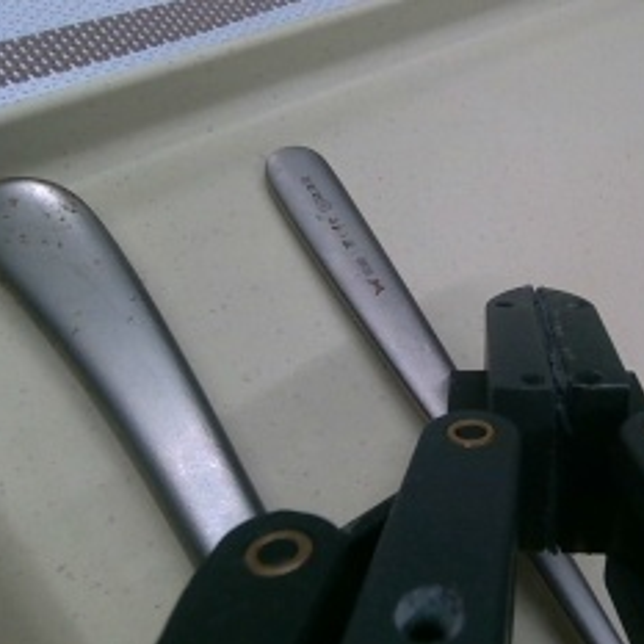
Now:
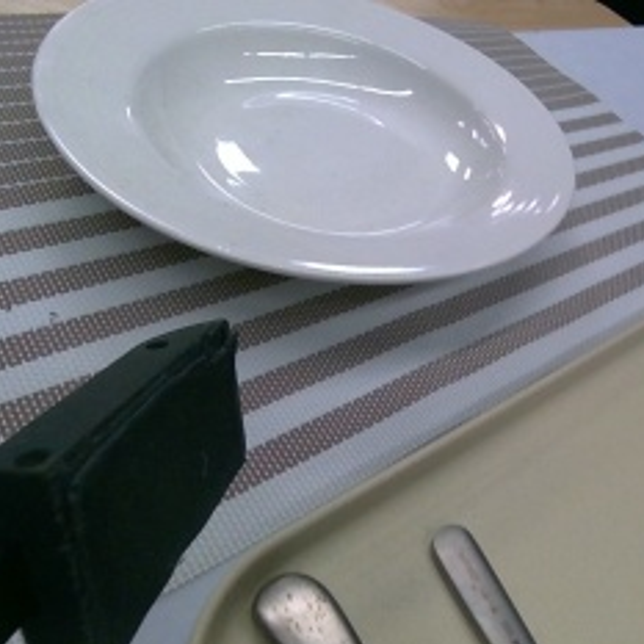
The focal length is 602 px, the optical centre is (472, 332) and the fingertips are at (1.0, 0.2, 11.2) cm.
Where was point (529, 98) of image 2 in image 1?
out of view
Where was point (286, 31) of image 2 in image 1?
out of view
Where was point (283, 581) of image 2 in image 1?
[10, 186]
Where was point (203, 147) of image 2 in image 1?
out of view
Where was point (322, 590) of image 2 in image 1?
[73, 200]
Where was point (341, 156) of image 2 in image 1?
out of view
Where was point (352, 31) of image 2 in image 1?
out of view
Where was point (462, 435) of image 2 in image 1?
[314, 29]
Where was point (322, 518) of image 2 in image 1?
[70, 105]
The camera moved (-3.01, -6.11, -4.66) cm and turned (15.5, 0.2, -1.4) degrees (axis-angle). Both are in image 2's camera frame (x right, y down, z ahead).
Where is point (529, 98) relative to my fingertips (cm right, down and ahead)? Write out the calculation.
In image 1: out of view, so can't triangulate
Estimated depth ≈ 30.6 cm
Right of the camera = (x − centre x) × depth ÷ focal length = (529 − 472) × 30.6 ÷ 602 = 2.9 cm
Down from the camera = (y − centre y) × depth ÷ focal length = (98 − 332) × 30.6 ÷ 602 = -11.9 cm
Offset = (right, down, depth) − fingertips = (2.9, -11.9, 30.6) − (1.0, 0.2, 11.2) = (1.9, -12.1, 19.4) cm
Between the fingers? no
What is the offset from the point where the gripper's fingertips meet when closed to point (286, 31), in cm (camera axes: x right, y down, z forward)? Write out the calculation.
In image 1: out of view, so can't triangulate
Estimated depth ≈ 29.5 cm
Right of the camera ≈ -9.2 cm
Down from the camera ≈ -14.9 cm
Offset = (right, down, depth) − fingertips = (-9.2, -14.9, 29.5) − (1.0, 0.2, 11.2) = (-10.2, -15.1, 18.3) cm
Between the fingers? no
